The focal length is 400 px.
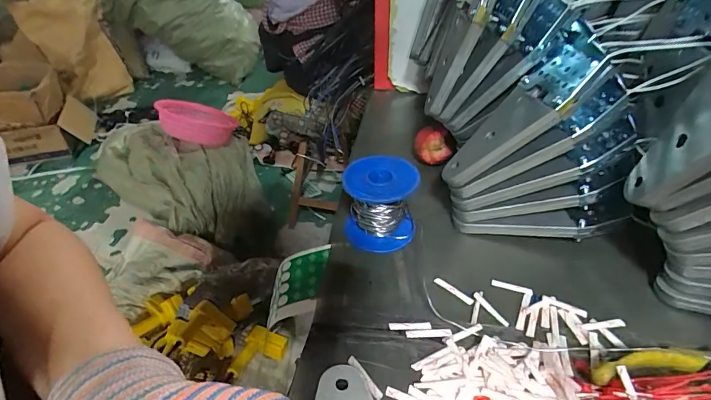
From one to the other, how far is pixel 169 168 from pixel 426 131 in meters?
1.242

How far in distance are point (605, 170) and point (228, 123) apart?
1.545 m

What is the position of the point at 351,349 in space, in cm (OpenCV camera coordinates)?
(-0.3, 10.4, 27.9)

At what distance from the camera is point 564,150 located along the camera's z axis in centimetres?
31.3

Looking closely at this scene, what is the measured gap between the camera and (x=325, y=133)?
113.3cm

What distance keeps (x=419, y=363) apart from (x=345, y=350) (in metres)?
0.050

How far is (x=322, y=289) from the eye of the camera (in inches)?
12.76

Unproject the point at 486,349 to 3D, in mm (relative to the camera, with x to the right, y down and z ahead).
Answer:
(85, 98, 266)

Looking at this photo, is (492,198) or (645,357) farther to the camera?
(492,198)

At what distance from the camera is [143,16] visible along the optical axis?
2076mm

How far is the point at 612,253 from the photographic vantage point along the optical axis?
361 mm

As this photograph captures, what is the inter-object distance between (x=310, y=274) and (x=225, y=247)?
1141 mm

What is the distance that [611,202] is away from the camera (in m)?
0.341

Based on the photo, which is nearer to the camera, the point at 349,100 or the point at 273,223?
the point at 349,100

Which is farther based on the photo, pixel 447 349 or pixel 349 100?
pixel 349 100

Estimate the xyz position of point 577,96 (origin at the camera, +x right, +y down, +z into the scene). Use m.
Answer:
(0.153, -0.071, 0.287)

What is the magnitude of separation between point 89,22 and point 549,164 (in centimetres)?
251.6

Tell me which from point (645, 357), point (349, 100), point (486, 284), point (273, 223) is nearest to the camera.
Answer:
point (645, 357)

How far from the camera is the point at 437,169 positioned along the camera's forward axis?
0.448m

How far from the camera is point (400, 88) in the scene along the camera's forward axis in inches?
23.96

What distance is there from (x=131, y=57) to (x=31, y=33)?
0.511 metres

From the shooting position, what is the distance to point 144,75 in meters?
2.427

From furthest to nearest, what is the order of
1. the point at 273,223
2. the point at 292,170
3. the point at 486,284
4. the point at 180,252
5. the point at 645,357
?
the point at 292,170 → the point at 273,223 → the point at 180,252 → the point at 486,284 → the point at 645,357
